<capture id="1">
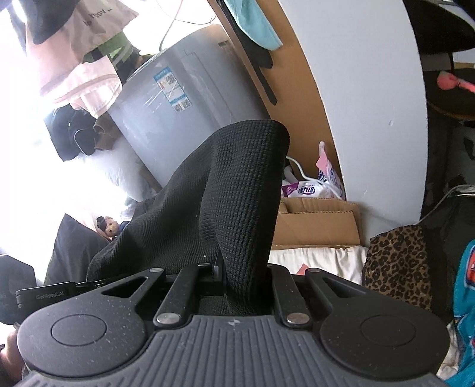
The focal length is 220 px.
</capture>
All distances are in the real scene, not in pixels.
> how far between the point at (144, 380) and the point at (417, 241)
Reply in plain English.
It comes to 686 mm.
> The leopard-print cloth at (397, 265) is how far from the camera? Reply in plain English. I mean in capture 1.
Looks like 448 mm.
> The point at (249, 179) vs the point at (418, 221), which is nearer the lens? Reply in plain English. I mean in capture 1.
The closer one is the point at (249, 179).
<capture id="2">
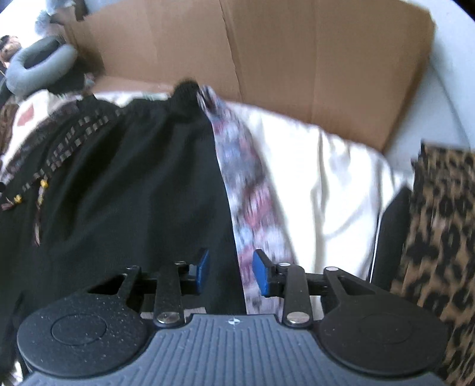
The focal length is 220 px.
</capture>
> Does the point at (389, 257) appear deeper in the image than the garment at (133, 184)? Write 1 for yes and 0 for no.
0
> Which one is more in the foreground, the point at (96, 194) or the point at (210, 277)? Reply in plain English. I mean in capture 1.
The point at (210, 277).
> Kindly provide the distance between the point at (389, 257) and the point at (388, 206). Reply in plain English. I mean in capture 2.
It's about 57 mm.
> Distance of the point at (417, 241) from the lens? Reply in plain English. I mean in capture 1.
Estimated at 454 mm.
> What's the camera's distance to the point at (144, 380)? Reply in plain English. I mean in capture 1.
It's about 32 mm away.
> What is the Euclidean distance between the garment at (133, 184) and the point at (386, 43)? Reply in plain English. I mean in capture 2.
That's roughly 298 mm.
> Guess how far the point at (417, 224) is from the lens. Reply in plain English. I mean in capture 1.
Approximately 497 mm.
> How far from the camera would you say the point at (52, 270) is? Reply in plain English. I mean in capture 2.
I'd estimate 173 mm.
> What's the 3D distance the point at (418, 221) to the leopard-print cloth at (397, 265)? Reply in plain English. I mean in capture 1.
My estimate is 175 mm.
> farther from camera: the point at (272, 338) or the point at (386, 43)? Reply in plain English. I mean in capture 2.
My answer is the point at (386, 43).
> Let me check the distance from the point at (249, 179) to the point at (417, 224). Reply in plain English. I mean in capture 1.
Close to 683 mm.
